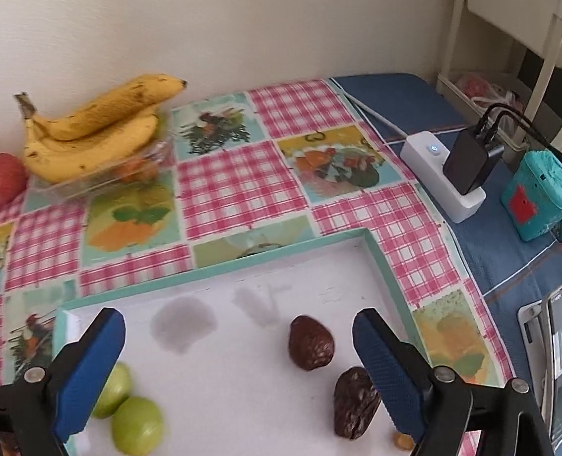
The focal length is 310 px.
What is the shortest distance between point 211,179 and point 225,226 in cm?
6.9

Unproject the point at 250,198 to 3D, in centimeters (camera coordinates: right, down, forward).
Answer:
(-3.0, -3.0, 30.2)

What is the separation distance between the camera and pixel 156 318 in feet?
0.775

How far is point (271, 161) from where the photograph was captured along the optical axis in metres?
0.340

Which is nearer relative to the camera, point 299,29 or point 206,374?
point 206,374

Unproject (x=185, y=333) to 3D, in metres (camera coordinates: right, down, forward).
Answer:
(-0.077, 0.088, 0.231)

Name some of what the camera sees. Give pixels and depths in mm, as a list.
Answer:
- green fruits [137, 425]: 159 mm
- power strip [444, 170]: 292 mm
- avocados [309, 348]: 200 mm

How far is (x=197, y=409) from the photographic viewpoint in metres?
0.197

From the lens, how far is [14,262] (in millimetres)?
258

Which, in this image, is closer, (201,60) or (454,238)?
(454,238)

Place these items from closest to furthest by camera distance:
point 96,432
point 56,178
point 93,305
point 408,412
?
point 408,412 → point 96,432 → point 93,305 → point 56,178

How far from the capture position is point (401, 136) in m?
0.359

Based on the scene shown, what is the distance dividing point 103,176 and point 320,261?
232 millimetres

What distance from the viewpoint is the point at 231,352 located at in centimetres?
22.4

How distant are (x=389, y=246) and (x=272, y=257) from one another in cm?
11.4

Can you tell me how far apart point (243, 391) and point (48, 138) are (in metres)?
0.348

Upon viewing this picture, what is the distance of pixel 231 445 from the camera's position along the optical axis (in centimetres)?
18.3

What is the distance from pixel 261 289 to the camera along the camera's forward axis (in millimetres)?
253
